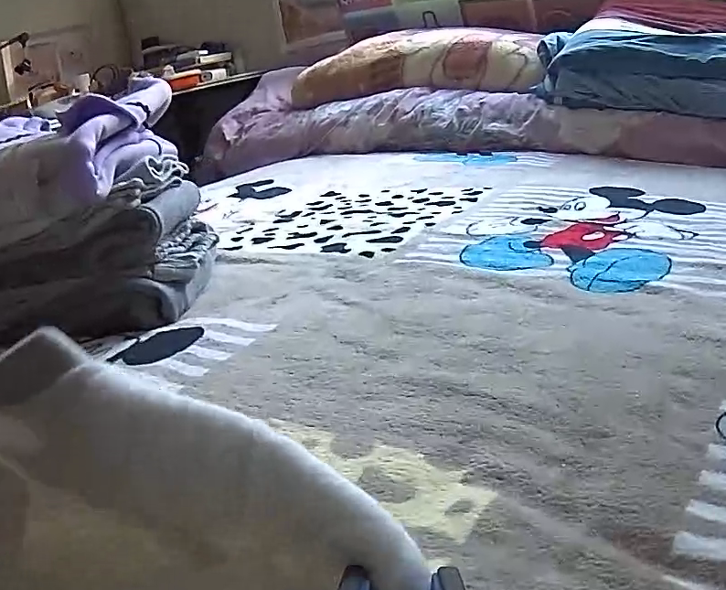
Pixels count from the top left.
Of pixel 17,302 and pixel 334,7, the one with the larger depth is pixel 334,7.
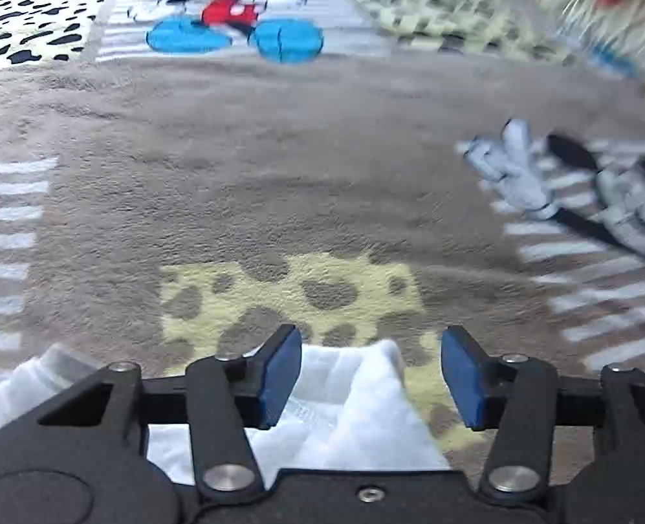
Of pixel 193,3 and pixel 637,434, the one with the larger depth is pixel 193,3.
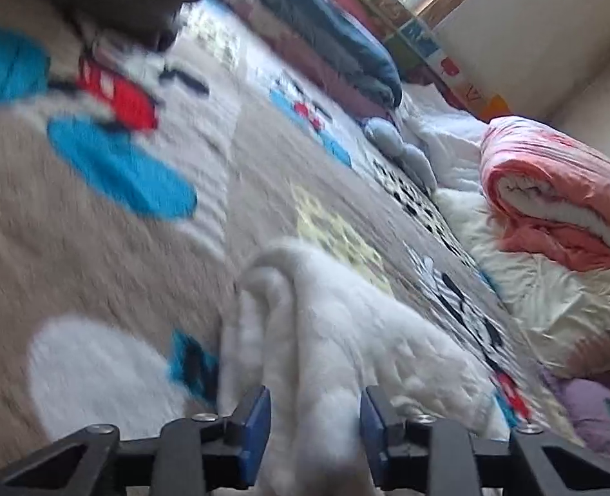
Of pixel 152,252 and pixel 117,44, the one with the larger depth is pixel 117,44.
